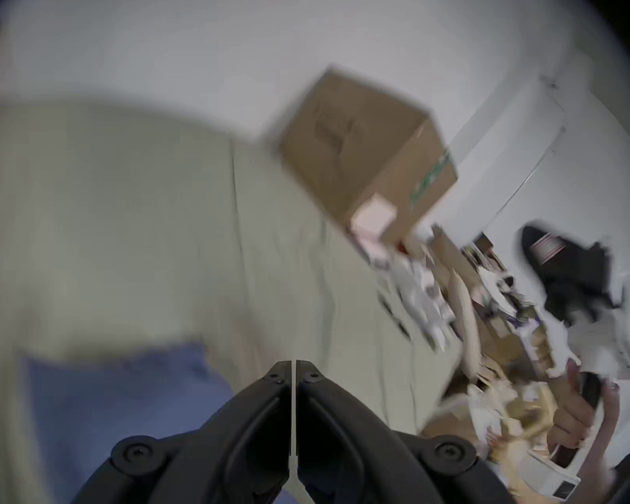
measured distance the surface at [240, 412] to the surface at [321, 412] (cm):
3
depth of the surface at [321, 409] (cm):
7
camera proximity the surface at [264, 403] vs the surface at [209, 450]:
surface at [209, 450]
viewer distance to the surface at [226, 443] (cm):
5
the surface at [209, 454] or the surface at [240, 412] farther away:
surface at [240, 412]
